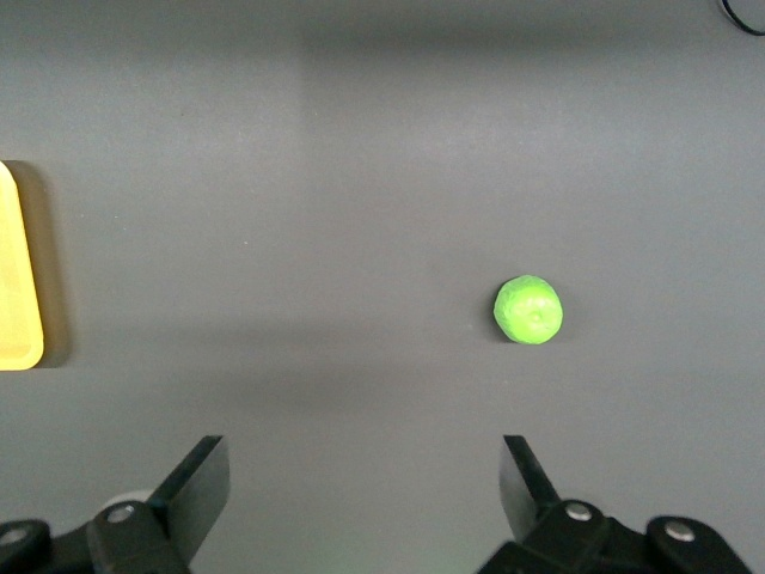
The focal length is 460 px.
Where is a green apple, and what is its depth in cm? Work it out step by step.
Location: (527, 309)
Edges: (512, 279), (543, 342)
Size in the image = sqrt((543 - 512)^2 + (342 - 279)^2) = 70 px
Real size ≈ 7.8 cm
Depth = focal length * real size / size in the image = 460 * 7.8 / 70 = 51.3 cm
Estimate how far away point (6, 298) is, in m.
0.590
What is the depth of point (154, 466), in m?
0.630
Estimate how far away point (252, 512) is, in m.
0.637
